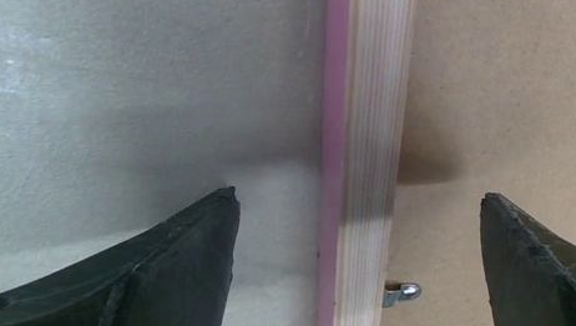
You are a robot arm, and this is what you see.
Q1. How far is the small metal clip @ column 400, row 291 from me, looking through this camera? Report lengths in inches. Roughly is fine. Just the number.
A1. 8

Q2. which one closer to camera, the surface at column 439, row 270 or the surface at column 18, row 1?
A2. surface at column 18, row 1

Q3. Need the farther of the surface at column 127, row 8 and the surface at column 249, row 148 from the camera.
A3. surface at column 249, row 148

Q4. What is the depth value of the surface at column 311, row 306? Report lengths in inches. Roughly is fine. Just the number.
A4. 8

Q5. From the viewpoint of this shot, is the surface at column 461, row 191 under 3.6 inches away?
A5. No.

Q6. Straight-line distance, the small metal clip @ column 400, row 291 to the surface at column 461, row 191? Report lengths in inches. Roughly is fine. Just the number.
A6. 2

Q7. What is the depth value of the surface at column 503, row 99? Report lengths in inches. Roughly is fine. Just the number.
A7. 6

